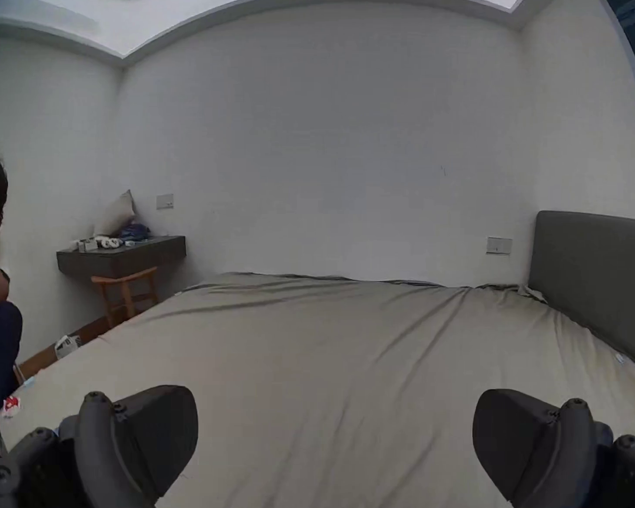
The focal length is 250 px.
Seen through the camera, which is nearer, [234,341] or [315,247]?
[234,341]

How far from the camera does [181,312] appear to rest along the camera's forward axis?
3.037ft

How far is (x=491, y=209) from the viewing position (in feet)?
3.852

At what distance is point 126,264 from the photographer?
3.557 feet

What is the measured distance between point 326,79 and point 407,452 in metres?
1.642

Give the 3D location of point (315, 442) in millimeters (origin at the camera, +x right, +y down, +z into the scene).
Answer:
(-11, 344, 368)

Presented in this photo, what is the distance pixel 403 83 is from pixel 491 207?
34.33 inches

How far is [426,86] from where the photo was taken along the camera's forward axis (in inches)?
44.05

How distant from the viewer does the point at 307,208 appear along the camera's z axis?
1.382m

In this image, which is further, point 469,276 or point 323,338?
point 469,276

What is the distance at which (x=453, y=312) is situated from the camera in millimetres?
925

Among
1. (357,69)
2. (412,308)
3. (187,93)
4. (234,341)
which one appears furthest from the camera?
(187,93)

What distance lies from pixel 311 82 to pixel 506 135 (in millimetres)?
1186

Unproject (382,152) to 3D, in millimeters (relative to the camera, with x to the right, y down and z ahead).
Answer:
(341, -558, 1247)

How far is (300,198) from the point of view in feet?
4.524

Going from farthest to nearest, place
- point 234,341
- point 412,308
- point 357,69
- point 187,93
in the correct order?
point 187,93
point 357,69
point 412,308
point 234,341

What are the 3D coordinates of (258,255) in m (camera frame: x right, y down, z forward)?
(-0.358, 0.007, 1.489)

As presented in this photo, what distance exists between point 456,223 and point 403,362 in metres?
0.950

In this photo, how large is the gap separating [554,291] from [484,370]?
0.877 metres

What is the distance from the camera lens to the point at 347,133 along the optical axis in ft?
4.146

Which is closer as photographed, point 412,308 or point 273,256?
point 412,308

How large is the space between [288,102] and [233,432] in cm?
152.8

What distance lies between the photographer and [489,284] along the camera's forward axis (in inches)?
49.18
